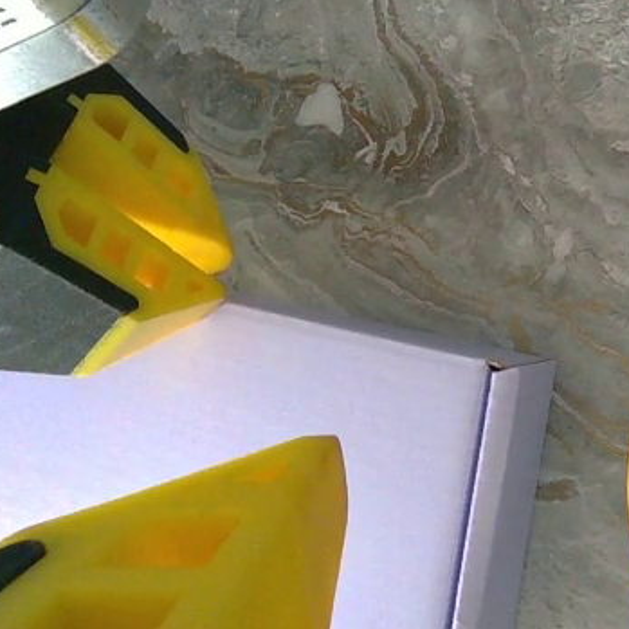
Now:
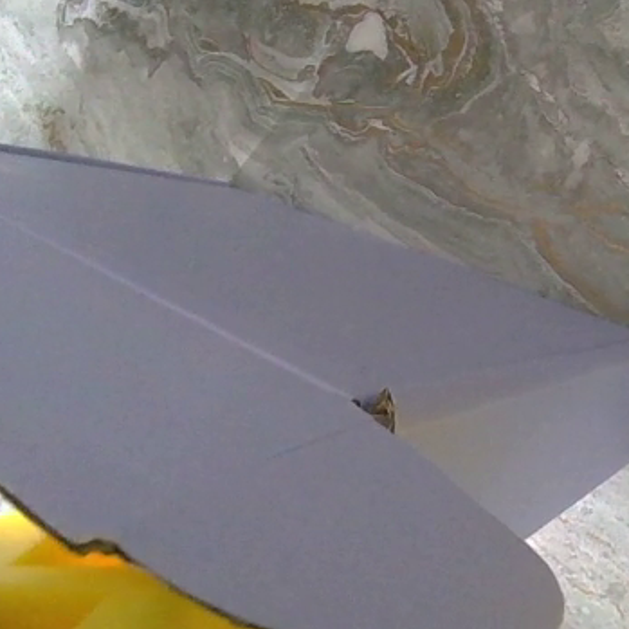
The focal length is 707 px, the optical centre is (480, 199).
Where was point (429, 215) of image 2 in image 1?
[392, 310]
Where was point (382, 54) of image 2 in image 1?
[338, 130]
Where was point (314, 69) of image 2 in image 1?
[260, 144]
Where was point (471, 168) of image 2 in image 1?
[439, 258]
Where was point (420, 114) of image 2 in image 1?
[381, 196]
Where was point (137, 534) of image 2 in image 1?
on the gripper
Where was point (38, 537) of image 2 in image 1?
on the gripper
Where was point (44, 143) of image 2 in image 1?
out of view
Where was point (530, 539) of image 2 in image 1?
out of view
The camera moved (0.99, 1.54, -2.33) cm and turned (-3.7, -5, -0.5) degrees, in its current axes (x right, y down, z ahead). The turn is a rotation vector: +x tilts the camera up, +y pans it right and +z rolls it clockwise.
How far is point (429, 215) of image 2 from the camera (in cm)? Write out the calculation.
Match in image 1: (392, 310)
Lens distortion: small
With the camera's turn undone = (392, 310) rotated by (3.7, 5, 0.5) degrees = (454, 262)
Parallax in y = 262 - 215 = 47 px
Pixels from centre = 262 - 199 = 63 px
Depth = (focal length * move down - pixels from centre * move ahead) / parallax = (707 * 1.54 - 63 * (-2.33)) / 47 = (1088.78 - (-146.79)) / 47 = 1235.57 / 47 = 26.3 cm
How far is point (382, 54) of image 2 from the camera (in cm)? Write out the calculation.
Match in image 1: (338, 130)
Lens distortion: small
With the camera's turn undone = (338, 130) rotated by (3.7, 5, 0.5) degrees = (401, 84)
Parallax in y = 84 - 54 = 30 px
Pixels from centre = 84 - 199 = -115 px
Depth = (focal length * move down - pixels from centre * move ahead) / parallax = (707 * 1.54 - (-115) * (-2.33)) / 30 = (1088.78 - 267.95) / 30 = 820.83 / 30 = 27.4 cm
